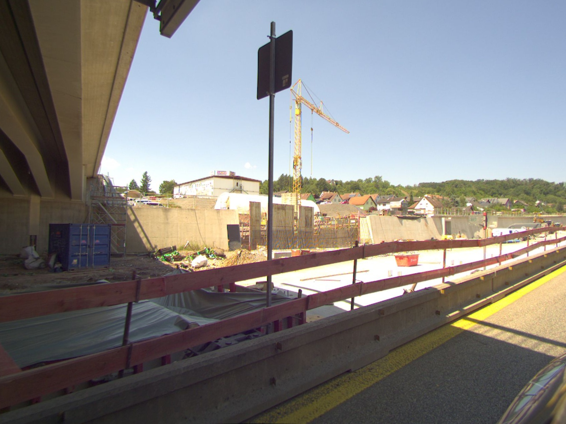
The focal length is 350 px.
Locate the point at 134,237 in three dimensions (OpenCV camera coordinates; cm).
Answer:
(-1245, 210, 2868)

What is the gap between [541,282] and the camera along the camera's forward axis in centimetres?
780

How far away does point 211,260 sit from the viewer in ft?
82.0

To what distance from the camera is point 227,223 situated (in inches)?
1293

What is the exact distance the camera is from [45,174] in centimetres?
1986

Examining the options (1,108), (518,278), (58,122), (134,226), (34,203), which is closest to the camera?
(518,278)

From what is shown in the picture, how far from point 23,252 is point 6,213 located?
12.2 feet

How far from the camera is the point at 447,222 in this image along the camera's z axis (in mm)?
65490

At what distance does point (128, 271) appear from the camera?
1928cm

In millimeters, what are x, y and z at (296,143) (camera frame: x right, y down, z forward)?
(2418, -11897, 63717)

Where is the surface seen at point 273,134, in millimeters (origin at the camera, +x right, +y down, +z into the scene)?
(-110, -823, 3866)

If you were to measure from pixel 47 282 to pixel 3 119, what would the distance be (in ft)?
25.4

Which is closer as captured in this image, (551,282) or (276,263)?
(551,282)

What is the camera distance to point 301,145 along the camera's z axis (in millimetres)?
63507

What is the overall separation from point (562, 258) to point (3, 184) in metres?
30.0

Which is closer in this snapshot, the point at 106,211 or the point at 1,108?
the point at 1,108

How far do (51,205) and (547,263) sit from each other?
2852 cm

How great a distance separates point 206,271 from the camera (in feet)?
64.8

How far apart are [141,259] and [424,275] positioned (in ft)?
64.1

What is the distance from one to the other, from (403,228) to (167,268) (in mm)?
42515

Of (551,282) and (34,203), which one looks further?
(34,203)

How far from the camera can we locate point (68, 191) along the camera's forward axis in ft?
84.5

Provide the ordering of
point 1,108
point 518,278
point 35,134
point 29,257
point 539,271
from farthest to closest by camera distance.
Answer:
1. point 29,257
2. point 35,134
3. point 1,108
4. point 539,271
5. point 518,278
